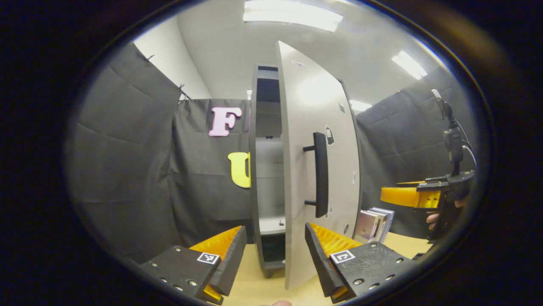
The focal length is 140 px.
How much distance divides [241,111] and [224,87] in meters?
2.007

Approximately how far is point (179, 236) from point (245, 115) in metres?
1.353

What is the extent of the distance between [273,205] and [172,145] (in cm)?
94.5

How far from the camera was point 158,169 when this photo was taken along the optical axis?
729 millimetres

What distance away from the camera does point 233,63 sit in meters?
1.850

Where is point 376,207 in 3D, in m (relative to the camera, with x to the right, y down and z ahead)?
(1.017, 0.562, 0.923)

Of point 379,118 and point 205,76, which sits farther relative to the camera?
point 205,76

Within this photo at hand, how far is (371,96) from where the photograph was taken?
231.5 cm

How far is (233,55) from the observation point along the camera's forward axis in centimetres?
163.0

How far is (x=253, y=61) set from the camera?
186.3 cm

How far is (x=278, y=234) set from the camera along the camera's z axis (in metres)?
0.362

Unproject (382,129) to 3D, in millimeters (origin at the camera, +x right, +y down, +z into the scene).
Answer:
(1436, -380, 1291)

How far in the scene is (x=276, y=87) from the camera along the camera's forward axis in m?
0.537

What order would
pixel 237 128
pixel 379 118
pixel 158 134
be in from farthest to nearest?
pixel 379 118
pixel 237 128
pixel 158 134

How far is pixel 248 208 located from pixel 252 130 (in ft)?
2.539

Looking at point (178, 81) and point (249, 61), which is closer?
point (178, 81)

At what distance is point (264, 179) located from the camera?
67.1cm

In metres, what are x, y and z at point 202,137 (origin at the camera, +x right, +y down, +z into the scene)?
(-0.580, -0.175, 1.029)

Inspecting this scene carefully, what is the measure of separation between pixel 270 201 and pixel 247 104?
1070mm

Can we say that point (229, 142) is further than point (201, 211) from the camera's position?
Yes

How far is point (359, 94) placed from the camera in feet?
7.758

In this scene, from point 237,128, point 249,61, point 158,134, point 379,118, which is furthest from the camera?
point 249,61

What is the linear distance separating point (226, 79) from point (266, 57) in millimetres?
1016
